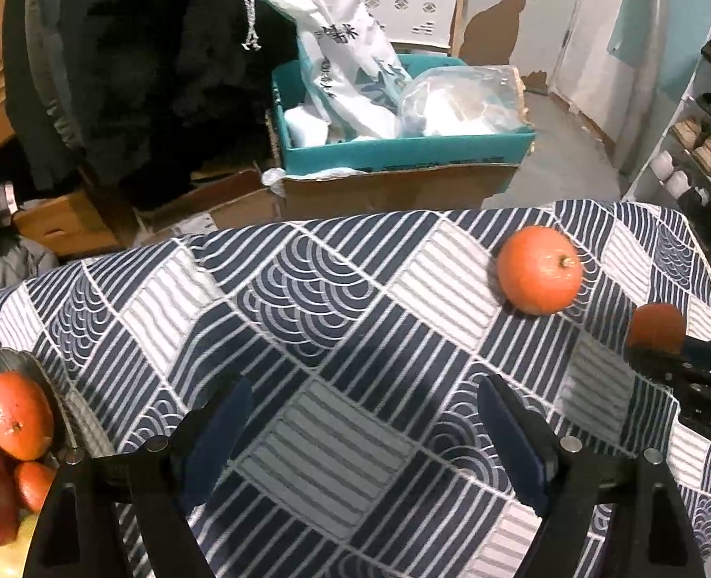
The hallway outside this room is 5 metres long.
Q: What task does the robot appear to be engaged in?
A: Handling or sorting fruit
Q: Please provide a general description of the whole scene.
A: A dark gripper extends over a table covered with a navy and white patterned cloth, on which a round orange fruit rests. More fruit is gathered in a container at the left edge, and another gripper appears at the right beside a reddish-orange object. Behind the table are a teal box holding bags, dark garments and a rack of shoes.
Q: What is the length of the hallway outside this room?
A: 5 metres
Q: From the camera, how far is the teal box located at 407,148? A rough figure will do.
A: 350 mm
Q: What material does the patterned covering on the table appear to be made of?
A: Fabric
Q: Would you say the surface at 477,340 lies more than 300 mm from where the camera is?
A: nope
